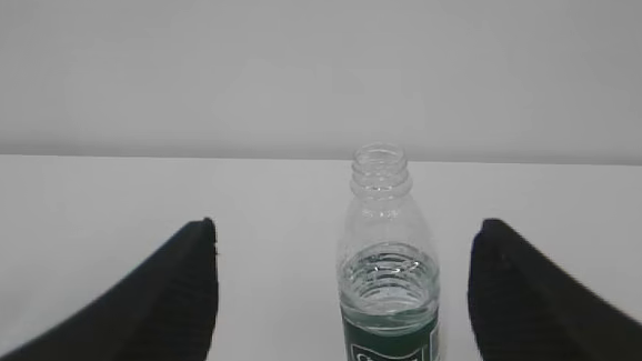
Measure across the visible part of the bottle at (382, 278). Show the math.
Real size ~ 5.6 cm
Edges: (338, 279), (439, 277)
Apparent size = sqrt((439 - 338)**2 + (279 - 277)**2) = 101 px
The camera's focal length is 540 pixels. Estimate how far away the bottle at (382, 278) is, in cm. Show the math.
Distance = focal length * real size / apparent size = 540 * 5.6 / 101 = 29.9 cm
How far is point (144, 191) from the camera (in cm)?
58.6
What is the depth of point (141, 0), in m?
0.582
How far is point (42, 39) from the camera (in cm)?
63.3
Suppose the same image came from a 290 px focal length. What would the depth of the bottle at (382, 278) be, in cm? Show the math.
Distance = focal length * real size / apparent size = 290 * 5.6 / 101 = 16.1 cm
